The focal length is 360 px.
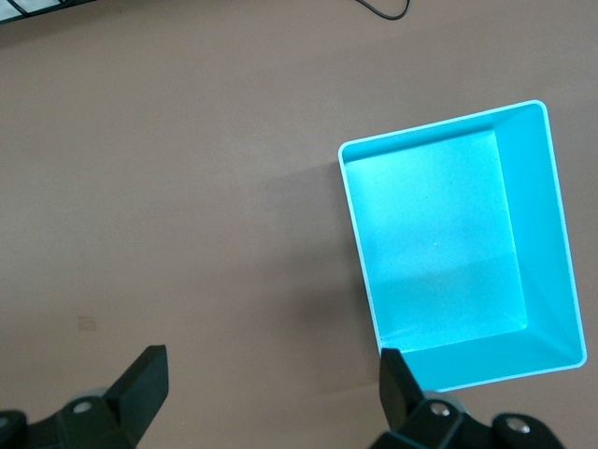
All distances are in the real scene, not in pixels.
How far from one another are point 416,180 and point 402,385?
1.429 ft

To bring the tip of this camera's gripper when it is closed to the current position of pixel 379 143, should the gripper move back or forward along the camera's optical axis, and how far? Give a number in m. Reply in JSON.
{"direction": "forward", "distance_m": 0.294}

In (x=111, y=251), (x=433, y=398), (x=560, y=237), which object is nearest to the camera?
(x=433, y=398)

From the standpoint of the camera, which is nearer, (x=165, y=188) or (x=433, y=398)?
(x=433, y=398)

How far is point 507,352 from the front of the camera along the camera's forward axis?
0.480 m

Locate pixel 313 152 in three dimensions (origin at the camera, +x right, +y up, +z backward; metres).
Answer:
(0.017, 0.106, -0.521)

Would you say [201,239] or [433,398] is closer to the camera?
[433,398]

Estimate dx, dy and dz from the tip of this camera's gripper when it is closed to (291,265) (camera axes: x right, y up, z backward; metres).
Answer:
(-0.004, 0.002, -0.371)

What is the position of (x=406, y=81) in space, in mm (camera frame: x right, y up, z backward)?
(149, 203, -508)

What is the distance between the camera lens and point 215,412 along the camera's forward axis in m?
0.557

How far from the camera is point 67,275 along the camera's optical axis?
550 mm

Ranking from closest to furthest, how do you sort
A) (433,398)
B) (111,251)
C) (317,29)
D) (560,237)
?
(433,398), (560,237), (317,29), (111,251)

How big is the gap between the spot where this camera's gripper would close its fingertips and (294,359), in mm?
407

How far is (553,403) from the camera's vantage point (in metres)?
0.535

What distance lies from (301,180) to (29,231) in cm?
42.2

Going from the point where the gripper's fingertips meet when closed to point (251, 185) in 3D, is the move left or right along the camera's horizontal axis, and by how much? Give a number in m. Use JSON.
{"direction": "left", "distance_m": 0.061}

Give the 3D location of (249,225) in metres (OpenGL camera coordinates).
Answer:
(-0.075, 0.000, -0.533)

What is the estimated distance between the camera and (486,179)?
512 mm

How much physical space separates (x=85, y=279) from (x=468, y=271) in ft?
1.884

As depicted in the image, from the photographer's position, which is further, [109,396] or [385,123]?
[385,123]

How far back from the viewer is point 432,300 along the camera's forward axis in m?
0.529

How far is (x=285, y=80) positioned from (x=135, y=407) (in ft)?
1.567

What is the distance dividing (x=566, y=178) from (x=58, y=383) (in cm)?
82.5

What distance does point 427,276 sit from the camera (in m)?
0.527

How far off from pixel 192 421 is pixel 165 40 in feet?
1.883

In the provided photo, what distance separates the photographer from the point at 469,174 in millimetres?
512

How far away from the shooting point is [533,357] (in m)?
0.457
